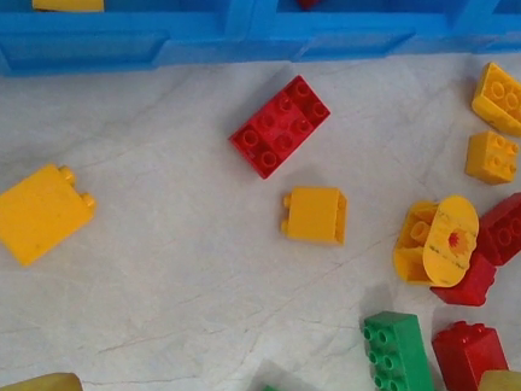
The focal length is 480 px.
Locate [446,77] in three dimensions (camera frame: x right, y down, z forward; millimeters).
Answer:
(145, -91, 368)

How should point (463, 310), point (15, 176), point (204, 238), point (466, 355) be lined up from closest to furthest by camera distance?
point (15, 176), point (204, 238), point (466, 355), point (463, 310)

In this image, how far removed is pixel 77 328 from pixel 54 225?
6.0 cm

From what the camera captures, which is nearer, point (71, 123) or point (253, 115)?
point (71, 123)

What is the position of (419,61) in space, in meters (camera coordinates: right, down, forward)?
(0.120, -0.102, 0.360)

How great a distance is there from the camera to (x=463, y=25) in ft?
0.97

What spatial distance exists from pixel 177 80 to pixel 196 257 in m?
0.10

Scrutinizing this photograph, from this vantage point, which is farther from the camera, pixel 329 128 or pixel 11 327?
pixel 329 128

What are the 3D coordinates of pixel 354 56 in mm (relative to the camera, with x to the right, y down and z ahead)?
(61, -89, 306)

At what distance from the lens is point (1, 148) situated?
24.2 centimetres

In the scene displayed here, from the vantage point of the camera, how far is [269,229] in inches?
11.51

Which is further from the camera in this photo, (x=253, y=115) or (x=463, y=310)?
(x=463, y=310)

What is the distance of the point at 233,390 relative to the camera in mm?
269

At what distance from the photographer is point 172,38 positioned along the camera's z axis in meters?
0.23

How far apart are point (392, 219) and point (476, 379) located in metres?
0.12

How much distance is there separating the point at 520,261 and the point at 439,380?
12.4cm

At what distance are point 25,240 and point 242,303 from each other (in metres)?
0.12

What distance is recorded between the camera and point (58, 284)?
0.24 metres

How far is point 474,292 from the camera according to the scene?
1.020ft

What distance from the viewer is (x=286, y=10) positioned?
1.040 feet

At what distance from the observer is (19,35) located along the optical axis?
0.20 meters

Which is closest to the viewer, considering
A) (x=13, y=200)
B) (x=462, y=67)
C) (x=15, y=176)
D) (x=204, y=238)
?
(x=13, y=200)

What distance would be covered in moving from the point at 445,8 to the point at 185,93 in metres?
0.17
